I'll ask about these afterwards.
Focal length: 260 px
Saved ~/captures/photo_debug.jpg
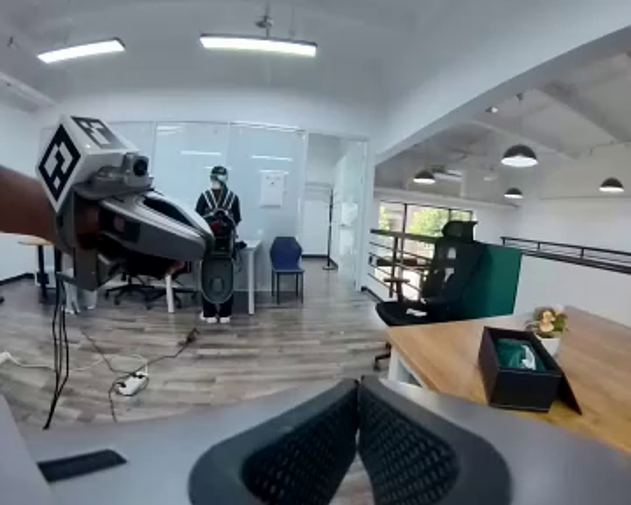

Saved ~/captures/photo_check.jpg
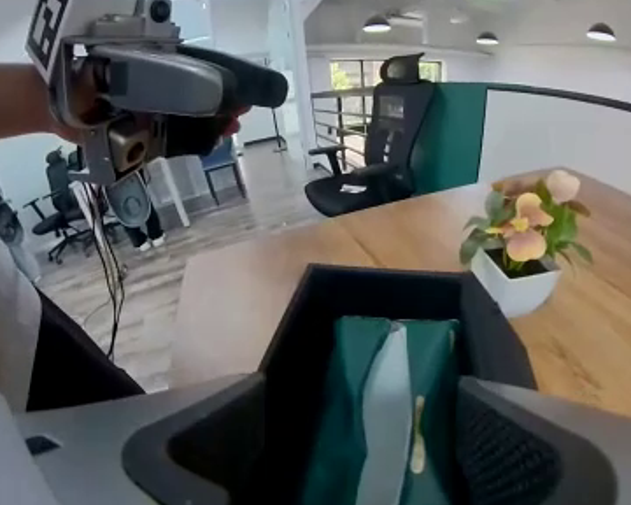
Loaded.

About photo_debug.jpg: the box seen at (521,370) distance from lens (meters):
0.36
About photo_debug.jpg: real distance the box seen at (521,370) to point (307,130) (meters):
3.95
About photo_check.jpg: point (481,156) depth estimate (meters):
0.92
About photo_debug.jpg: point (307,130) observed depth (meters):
3.72
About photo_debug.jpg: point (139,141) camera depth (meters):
3.46
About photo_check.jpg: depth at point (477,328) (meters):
0.13
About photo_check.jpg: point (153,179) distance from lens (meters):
2.86
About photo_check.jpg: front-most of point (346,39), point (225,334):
point (225,334)
